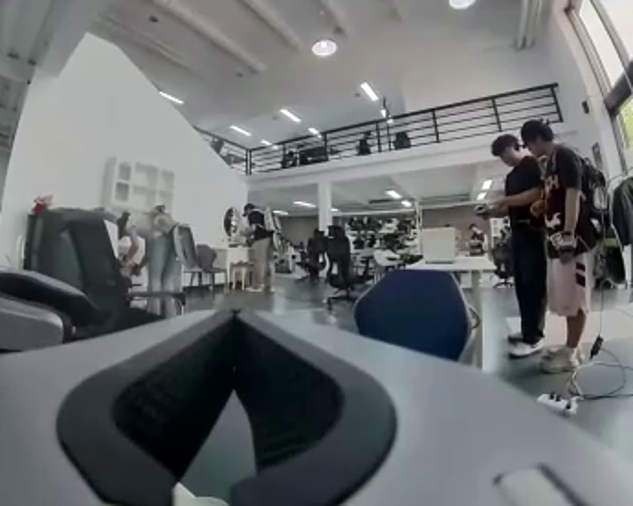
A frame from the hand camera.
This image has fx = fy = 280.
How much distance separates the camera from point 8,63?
3.9 feet.
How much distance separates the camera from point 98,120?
8.1 feet.
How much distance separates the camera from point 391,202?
26.5 feet.
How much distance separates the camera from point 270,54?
19.3 feet.
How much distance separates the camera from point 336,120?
28.4 feet.
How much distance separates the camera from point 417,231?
18.4 feet.
